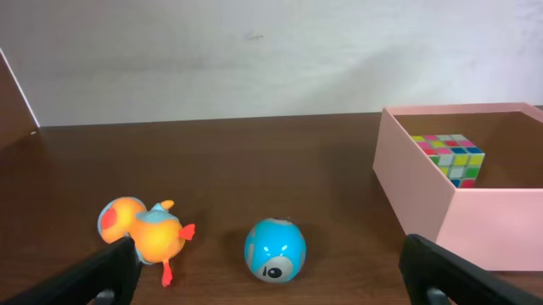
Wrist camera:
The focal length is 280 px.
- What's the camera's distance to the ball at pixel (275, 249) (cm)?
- 24.1cm.
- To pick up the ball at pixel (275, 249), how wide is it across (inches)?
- That'd be about 2.3in.
